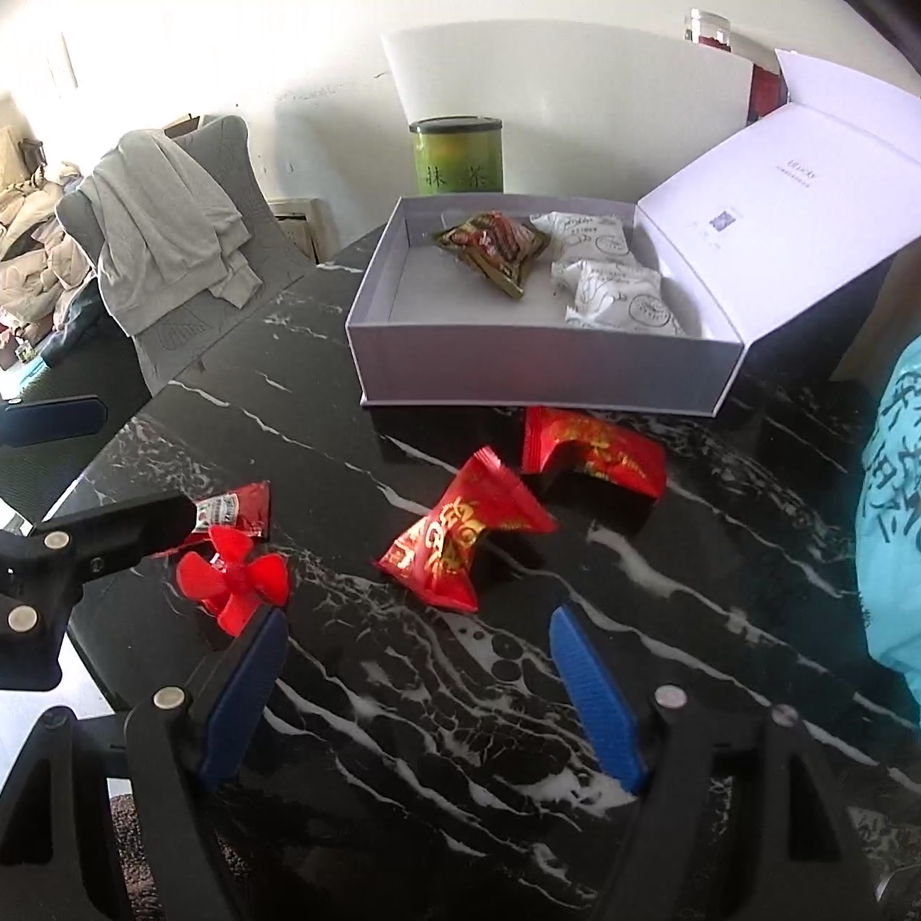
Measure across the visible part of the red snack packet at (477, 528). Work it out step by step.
True size ≈ 6.7 cm
Edge pixels: (415, 593), (522, 483)
Apparent size = √((522 - 415)² + (593 - 483)²) = 153 px
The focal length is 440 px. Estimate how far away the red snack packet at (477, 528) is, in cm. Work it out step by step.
Depth = focal length · true size / apparent size = 440 · 6.7 / 153 = 19.3 cm
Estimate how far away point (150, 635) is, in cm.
19.1
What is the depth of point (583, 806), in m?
0.129
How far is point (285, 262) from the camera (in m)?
0.834
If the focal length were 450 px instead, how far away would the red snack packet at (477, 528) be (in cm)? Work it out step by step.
Depth = focal length · true size / apparent size = 450 · 6.7 / 153 = 19.7 cm
